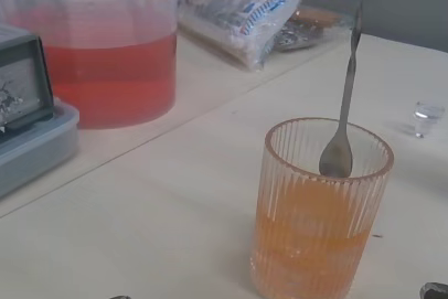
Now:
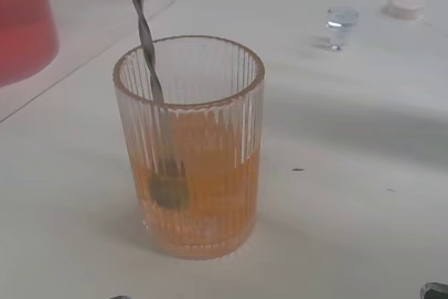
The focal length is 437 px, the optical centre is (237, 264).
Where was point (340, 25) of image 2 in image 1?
[426, 117]
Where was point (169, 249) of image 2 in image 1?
[266, 293]
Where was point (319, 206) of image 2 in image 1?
[400, 277]
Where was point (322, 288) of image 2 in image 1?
out of view
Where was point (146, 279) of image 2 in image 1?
out of view
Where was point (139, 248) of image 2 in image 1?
[238, 287]
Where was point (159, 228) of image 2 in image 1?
[263, 273]
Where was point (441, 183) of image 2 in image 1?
out of view
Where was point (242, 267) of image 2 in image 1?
out of view
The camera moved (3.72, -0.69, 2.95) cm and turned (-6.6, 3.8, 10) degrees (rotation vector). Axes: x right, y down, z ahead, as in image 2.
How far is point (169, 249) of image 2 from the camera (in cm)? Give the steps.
Match in image 1: (266, 293)
Lens distortion: small
Corrected for the turn = (266, 293) rotated by (6.6, -3.8, -10) degrees = (237, 240)
Disparity in x = 237 - 169 = 68 px
Pixels from centre = 237 - 237 = 0 px
Depth = (focal length × move right - pixels from centre × move ahead) / disparity = (437 × 3.72 - 0 × 2.95) / 68 = (1625.64 - 0) / 68 = 1625.64 / 68 = 23.9 cm
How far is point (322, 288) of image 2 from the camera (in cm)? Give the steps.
Match in image 1: out of view, so can't triangulate
Depth ≈ 22.9 cm
